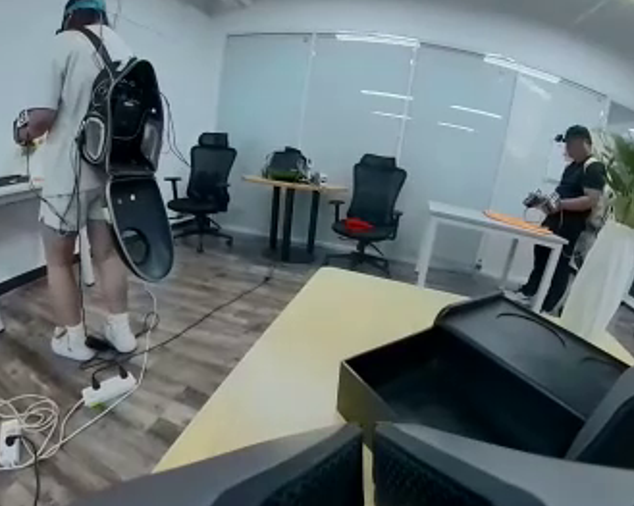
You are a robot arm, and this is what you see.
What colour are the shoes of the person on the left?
The shoes are white.
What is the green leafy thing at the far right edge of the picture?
It is a plant.
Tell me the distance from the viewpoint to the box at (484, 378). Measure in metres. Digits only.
0.22
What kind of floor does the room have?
The room has a wood-look plank floor in grey-brown tones.
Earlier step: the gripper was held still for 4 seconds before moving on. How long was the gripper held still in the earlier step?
4 seconds
